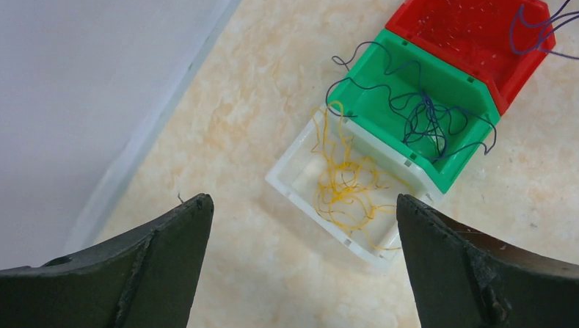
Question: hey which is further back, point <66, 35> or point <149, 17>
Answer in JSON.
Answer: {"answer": "point <149, 17>"}

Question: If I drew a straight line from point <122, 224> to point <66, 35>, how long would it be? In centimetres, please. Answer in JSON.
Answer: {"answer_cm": 28.0}

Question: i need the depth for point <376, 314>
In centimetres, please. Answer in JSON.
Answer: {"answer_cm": 39.9}

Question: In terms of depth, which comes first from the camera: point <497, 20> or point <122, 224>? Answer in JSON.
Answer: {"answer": "point <497, 20>"}

